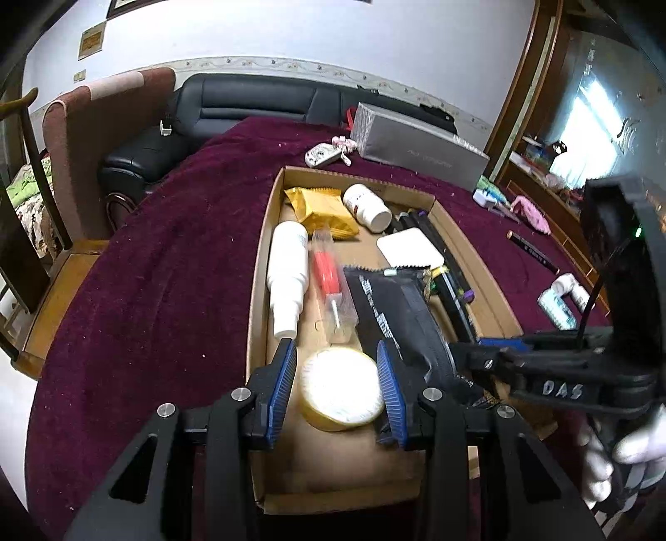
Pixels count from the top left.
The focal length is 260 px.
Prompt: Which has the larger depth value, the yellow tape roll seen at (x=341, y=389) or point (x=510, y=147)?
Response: point (x=510, y=147)

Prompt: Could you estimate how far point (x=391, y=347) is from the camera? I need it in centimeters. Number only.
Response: 10.7

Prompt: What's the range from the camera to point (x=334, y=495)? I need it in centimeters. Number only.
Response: 9.5

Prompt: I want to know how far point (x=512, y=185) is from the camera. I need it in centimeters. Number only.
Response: 115.4

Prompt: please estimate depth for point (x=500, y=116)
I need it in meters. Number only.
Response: 1.173

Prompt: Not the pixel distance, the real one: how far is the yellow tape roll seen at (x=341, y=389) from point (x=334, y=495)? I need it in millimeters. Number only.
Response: 60

